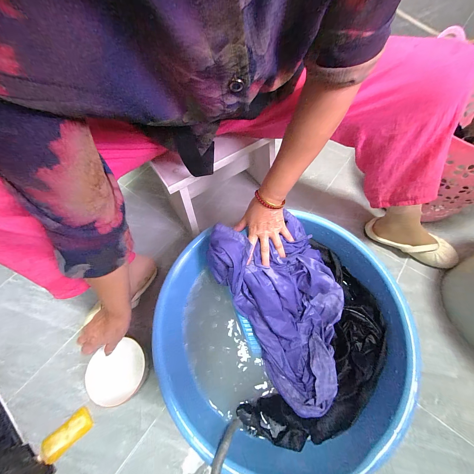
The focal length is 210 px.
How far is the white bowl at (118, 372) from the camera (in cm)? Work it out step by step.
Edge pixels: (123, 337), (122, 403)
Real size ≈ 15.3 cm
Size in the image = √((123 - 122)² + (403 - 337)²) = 66 px
Depth = focal length × real size / size in the image = 210 × 15.3 / 66 = 48.7 cm
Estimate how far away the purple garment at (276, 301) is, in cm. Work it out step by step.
Edge pixels: (221, 224), (324, 415)
Real size ≈ 45.1 cm
Size in the image = √((324 - 221)² + (415 - 224)²) = 217 px
Depth = focal length × real size / size in the image = 210 × 45.1 / 217 = 43.6 cm
